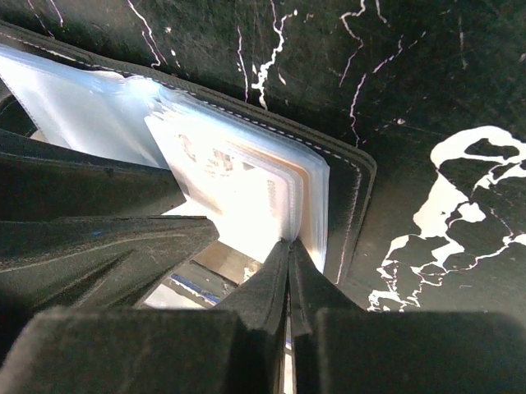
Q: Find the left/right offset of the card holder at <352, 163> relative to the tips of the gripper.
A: Right: 1.9 cm
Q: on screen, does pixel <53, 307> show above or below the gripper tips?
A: Below
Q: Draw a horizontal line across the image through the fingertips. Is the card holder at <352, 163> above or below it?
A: Above
